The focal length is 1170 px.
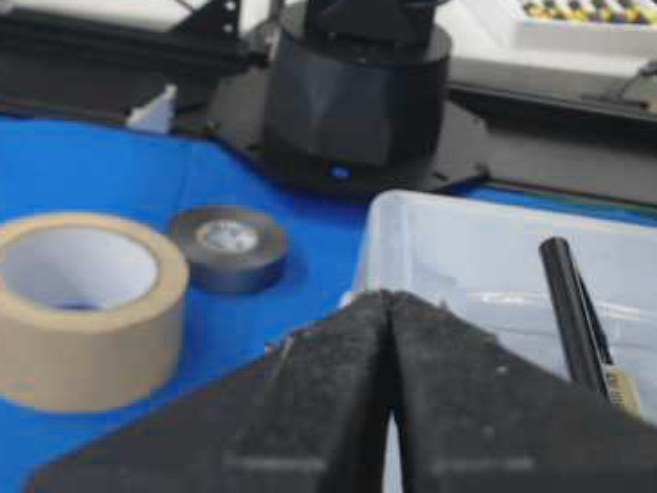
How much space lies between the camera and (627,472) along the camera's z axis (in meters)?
0.09

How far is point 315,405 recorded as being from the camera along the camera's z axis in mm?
97

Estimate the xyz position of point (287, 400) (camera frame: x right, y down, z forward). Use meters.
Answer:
(-0.004, 0.013, 0.100)

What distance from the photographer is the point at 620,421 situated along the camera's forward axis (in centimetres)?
9.8

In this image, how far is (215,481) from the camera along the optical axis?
8.7 cm

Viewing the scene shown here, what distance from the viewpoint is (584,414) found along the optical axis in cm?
9.9

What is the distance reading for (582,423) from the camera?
0.317ft

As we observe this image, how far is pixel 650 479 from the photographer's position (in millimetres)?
83

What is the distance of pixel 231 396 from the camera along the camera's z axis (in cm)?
10.7

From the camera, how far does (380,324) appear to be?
0.14 m
